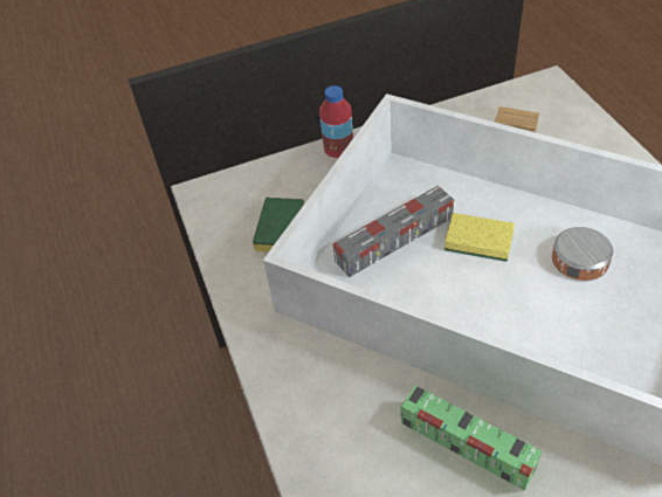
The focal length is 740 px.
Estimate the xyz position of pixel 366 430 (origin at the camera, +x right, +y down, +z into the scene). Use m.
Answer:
(0.047, 0.240, 0.971)

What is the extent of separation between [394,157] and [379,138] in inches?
3.06

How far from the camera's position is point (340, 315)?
3.362ft

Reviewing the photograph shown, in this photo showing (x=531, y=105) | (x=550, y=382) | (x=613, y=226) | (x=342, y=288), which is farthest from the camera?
(x=531, y=105)

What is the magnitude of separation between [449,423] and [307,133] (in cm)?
80.5

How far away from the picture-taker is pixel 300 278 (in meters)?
1.009

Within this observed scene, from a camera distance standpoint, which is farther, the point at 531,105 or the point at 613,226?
the point at 531,105

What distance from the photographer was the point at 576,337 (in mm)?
1037

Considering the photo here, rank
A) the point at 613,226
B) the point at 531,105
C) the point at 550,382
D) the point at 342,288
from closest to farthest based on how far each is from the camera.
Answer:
the point at 550,382
the point at 342,288
the point at 613,226
the point at 531,105

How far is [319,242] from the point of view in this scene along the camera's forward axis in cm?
115.2

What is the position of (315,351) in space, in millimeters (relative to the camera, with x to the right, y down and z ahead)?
(-23, 147, 1058)

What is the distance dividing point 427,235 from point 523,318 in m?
0.210

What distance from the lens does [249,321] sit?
3.618ft

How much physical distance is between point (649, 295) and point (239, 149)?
831 millimetres

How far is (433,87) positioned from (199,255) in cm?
68.5

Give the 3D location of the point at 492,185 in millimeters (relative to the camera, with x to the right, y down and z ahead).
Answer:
(274, -107, 1246)

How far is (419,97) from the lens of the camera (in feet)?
5.231

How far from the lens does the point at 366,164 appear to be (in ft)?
4.026

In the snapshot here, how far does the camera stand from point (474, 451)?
90.9 centimetres

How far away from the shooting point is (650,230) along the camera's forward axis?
3.785 ft

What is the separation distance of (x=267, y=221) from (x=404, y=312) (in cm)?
34.7
